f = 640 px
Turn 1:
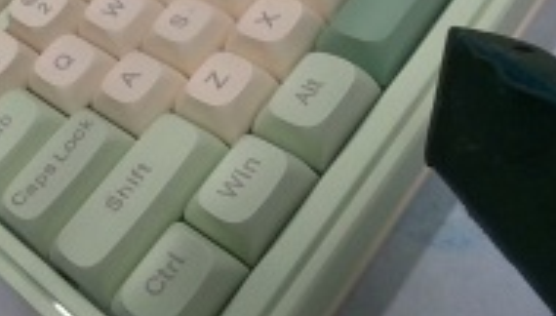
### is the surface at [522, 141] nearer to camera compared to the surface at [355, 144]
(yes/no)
yes

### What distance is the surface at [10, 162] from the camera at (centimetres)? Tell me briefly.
Approximately 13.6 cm.

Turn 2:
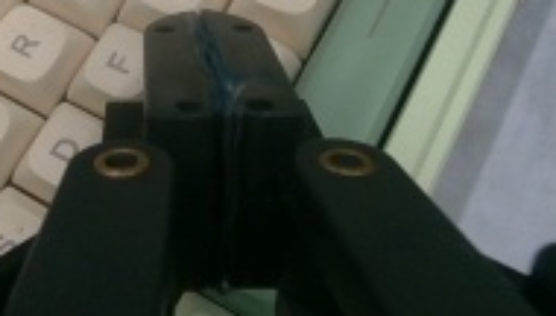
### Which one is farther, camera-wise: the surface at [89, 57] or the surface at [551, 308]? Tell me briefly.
The farther one is the surface at [89, 57].

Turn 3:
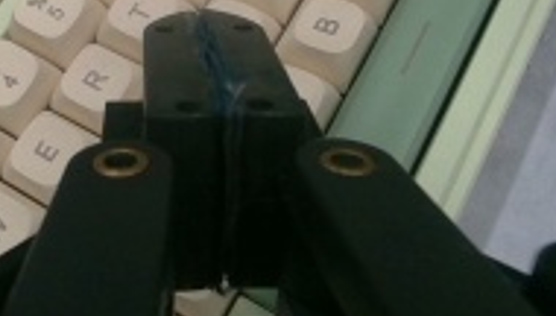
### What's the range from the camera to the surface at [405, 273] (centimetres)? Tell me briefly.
Its depth is about 6.5 cm.

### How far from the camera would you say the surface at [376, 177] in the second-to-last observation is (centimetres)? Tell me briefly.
Somewhere near 7.8 cm.

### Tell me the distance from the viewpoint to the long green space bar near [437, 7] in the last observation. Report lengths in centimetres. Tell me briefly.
13.9 cm or so.

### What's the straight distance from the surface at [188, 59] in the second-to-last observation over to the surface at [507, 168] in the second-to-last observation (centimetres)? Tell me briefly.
About 7.6 cm apart.

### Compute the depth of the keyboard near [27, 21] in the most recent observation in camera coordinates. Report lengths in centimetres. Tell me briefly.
Its depth is about 13.3 cm.

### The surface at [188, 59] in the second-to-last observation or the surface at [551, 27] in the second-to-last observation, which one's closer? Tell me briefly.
The closer one is the surface at [188, 59] in the second-to-last observation.

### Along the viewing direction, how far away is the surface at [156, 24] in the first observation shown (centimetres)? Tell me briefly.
That's 14.7 cm.

